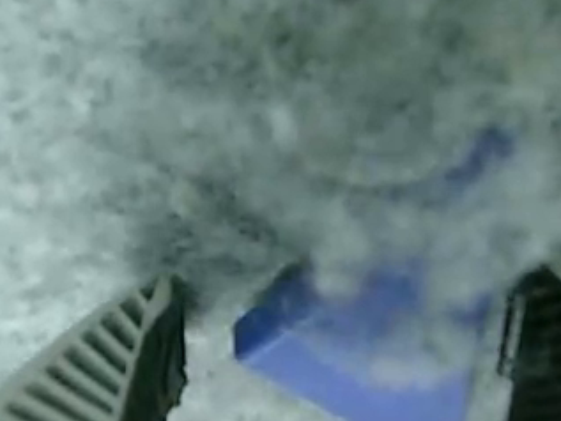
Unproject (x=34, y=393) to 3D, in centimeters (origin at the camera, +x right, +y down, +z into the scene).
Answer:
(-3.0, 2.2, 9.7)

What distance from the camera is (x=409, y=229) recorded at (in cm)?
10.5

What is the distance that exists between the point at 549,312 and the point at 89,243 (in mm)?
63

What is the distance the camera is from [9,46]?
88mm

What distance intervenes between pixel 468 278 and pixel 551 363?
1.6 centimetres

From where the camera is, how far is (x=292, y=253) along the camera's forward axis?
10.9 cm

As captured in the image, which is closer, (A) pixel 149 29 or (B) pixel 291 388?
(A) pixel 149 29

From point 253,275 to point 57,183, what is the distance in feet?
0.097

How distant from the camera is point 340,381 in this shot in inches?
4.85

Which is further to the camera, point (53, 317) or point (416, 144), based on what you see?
point (53, 317)

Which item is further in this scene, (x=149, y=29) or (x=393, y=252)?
(x=393, y=252)

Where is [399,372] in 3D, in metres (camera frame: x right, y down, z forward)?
(0.018, 0.025, 0.122)

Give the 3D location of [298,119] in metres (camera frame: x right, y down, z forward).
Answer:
(0.002, -0.011, 0.094)

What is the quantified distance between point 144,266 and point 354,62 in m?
0.042

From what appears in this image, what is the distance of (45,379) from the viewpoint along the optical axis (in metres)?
0.098

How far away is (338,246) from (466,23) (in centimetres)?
3.5

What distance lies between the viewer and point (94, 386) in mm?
98

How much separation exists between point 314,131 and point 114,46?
0.025 meters

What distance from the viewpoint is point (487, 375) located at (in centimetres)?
12.5

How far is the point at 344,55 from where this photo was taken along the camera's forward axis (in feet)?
0.290

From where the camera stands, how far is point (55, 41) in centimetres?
8.8
